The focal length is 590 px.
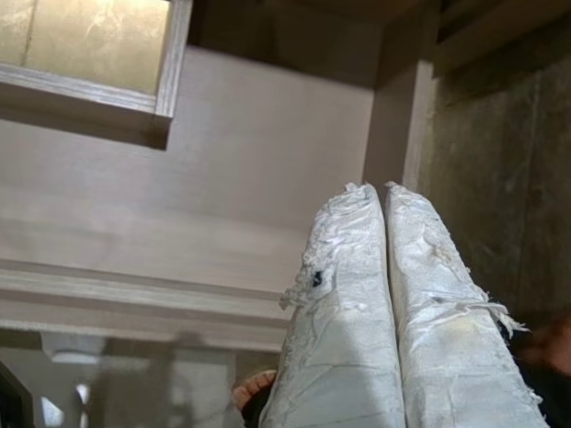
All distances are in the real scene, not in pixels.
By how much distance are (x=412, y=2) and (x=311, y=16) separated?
0.416 ft

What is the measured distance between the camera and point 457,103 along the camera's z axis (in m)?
0.766

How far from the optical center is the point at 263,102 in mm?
707

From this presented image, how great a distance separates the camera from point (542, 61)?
620mm

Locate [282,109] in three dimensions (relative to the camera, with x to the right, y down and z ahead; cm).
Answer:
(-0.2, -12.4, 71.3)

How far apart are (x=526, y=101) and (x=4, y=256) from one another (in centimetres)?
57.6

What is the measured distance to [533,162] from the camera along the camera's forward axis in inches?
23.99

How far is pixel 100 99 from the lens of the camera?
1.785ft

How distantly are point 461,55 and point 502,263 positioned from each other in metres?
0.267

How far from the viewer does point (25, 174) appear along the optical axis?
0.626 m

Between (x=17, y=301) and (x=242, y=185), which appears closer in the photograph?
(x=17, y=301)

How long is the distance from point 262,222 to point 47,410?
44.8 cm

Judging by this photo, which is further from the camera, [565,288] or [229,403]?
[229,403]

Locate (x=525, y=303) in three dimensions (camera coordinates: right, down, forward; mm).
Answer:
(247, 92, 587)

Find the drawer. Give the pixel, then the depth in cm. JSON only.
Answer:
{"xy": [16, 285], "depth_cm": 51.3}

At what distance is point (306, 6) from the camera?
726 millimetres

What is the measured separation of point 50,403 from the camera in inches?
33.89

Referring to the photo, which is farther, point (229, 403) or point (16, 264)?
point (229, 403)
